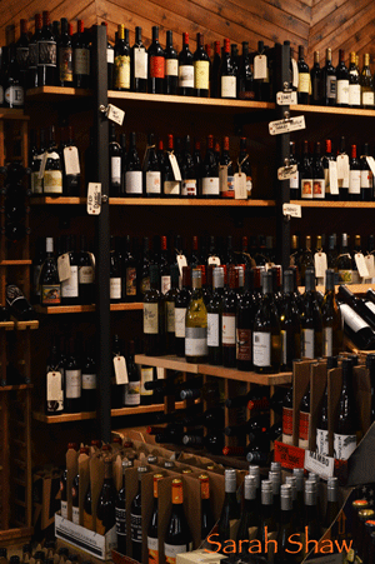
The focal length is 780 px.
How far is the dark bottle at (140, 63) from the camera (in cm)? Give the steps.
Endpoints: (139, 26), (139, 92)
Actual size: about 34.7 cm
Apparent size = 92 - 26 = 66 px
Distance = focal length * actual size / apparent size = 780 * 34.7 / 66 = 410.1 cm
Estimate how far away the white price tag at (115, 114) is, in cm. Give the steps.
Endpoints: (106, 109), (124, 119)
Actual size: about 9.9 cm
Apparent size = sqrt((124 - 106)^2 + (119 - 109)^2) = 21 px
Distance = focal length * actual size / apparent size = 780 * 9.9 / 21 = 367.7 cm
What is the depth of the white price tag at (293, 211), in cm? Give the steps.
Endpoints: (282, 210), (301, 210)
Actual size: about 11.1 cm
Apparent size = 301 - 282 = 19 px
Distance = focal length * actual size / apparent size = 780 * 11.1 / 19 = 455.7 cm
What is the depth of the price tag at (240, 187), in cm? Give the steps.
Endpoints: (240, 172), (240, 199)
Actual size: about 15.7 cm
Apparent size = 199 - 172 = 27 px
Distance = focal length * actual size / apparent size = 780 * 15.7 / 27 = 453.6 cm
